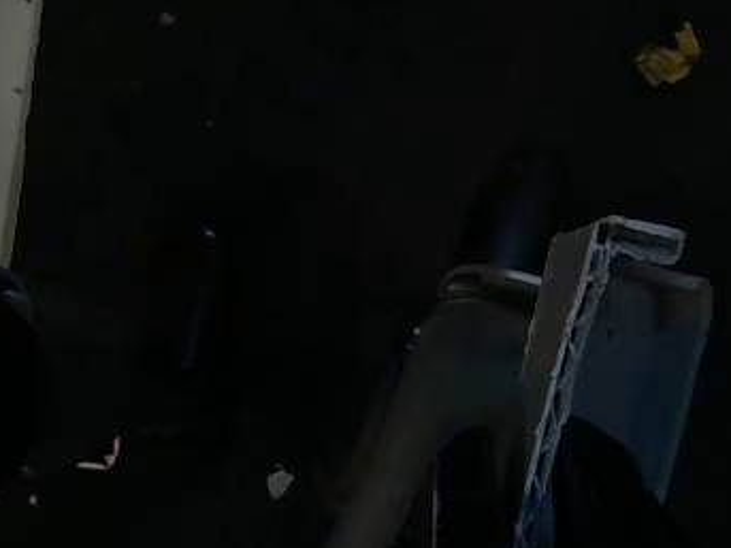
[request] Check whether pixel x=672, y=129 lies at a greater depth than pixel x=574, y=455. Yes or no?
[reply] yes
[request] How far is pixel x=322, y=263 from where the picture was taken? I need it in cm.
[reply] around 64.5 centimeters
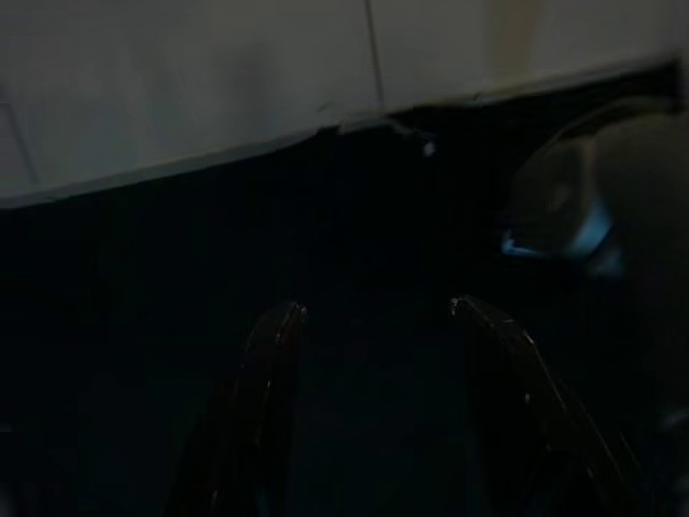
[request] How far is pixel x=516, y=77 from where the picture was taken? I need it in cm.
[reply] around 53.2 centimeters
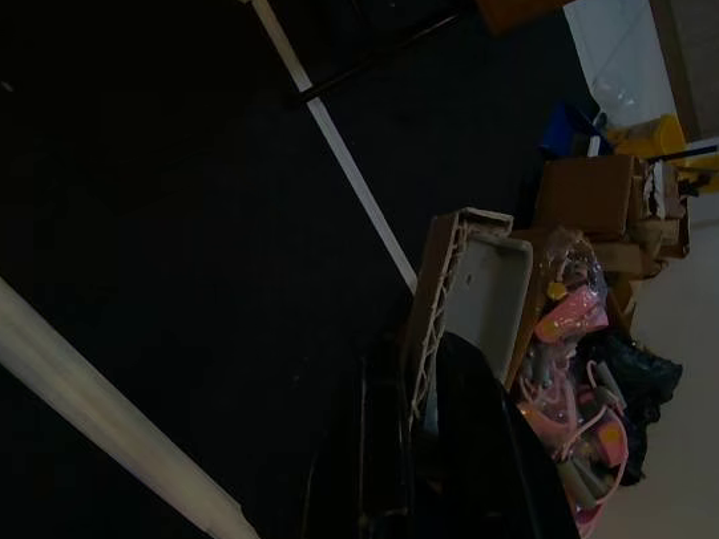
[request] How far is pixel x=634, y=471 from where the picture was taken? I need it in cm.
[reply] around 100.7 centimeters
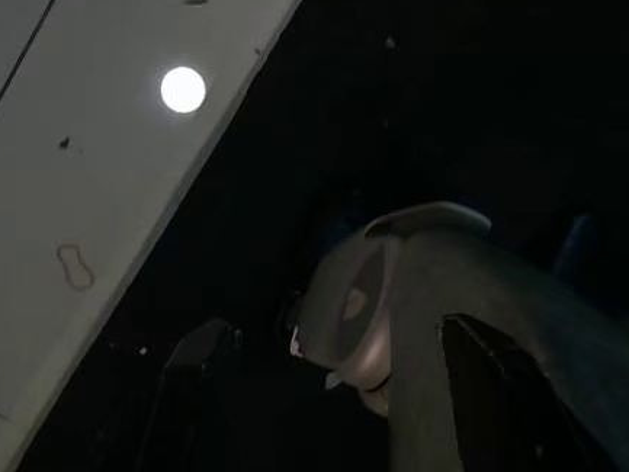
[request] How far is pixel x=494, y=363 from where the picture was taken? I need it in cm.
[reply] around 9.3 centimeters
